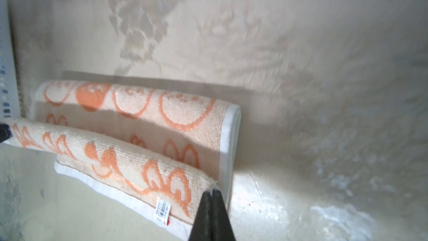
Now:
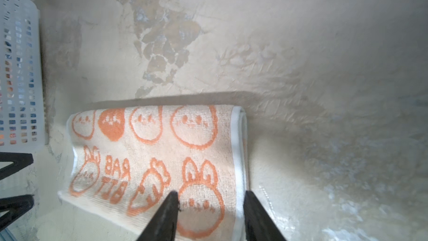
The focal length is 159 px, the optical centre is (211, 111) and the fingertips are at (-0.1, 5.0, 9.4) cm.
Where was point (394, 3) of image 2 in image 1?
out of view
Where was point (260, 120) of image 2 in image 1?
[244, 94]
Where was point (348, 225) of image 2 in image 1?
[337, 201]
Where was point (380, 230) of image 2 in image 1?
[370, 203]
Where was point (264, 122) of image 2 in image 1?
[249, 96]
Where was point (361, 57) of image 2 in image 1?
[353, 17]
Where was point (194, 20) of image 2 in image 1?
out of view
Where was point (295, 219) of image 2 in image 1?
[283, 198]
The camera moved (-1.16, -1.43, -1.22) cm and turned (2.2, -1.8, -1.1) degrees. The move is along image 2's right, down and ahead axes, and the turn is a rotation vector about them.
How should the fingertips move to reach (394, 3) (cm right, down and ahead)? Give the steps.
In image 1: out of view, so can't triangulate
Estimated depth: about 10.0 cm
Right of the camera: about 11.6 cm
Down from the camera: about -6.4 cm
Offset = (right, down, depth) - fingertips = (11.6, -6.4, 10.0) - (-0.1, 5.0, 9.4) = (11.7, -11.4, 0.6) cm
Would the fingertips close on that exact spot? no
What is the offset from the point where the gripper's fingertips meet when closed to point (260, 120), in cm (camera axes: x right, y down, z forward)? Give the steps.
In image 1: (244, 94)
Lens distortion: small, but non-square pixels can throw off triangulation
Estimated depth: about 13.7 cm
Right of the camera = (x - centre x) * depth / focal length = (260 - 211) * 13.7 / 159 = 4.2 cm
Down from the camera = (y - centre y) * depth / focal length = (120 - 111) * 13.7 / 159 = 0.8 cm
Offset = (right, down, depth) - fingertips = (4.2, 0.8, 13.7) - (-0.1, 5.0, 9.4) = (4.3, -4.2, 4.3) cm
Would the fingertips close on that exact spot? no
